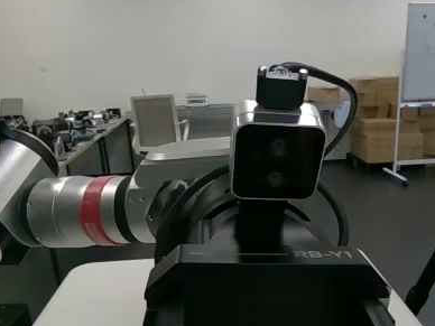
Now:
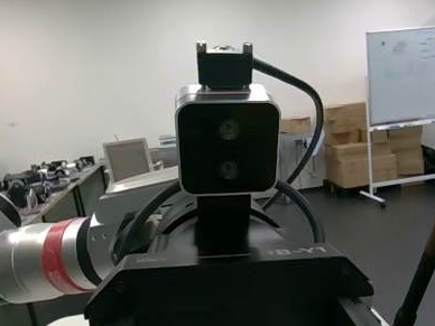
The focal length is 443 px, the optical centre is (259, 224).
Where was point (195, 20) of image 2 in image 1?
out of view
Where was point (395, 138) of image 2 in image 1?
[425, 116]
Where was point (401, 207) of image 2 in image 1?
[424, 188]
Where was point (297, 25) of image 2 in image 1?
out of view
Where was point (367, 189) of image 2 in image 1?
[390, 167]
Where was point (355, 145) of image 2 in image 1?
[384, 120]
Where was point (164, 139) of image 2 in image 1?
[191, 97]
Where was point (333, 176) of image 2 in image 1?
[357, 150]
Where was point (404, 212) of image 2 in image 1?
[426, 193]
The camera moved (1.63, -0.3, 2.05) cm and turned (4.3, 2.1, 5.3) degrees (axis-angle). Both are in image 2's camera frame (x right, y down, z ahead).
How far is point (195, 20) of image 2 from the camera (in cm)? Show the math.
In image 1: out of view, so can't triangulate
Estimated depth ≈ 457.9 cm
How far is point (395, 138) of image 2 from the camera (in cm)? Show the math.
In image 1: (425, 116)
Lens distortion: small
With the camera's turn undone = (425, 116) rotated by (-4.3, -2.1, -5.3) degrees = (395, 138)
Shift in x = 395 − 395 = 0 px, too small to triangulate
Estimated depth ≈ 484.4 cm
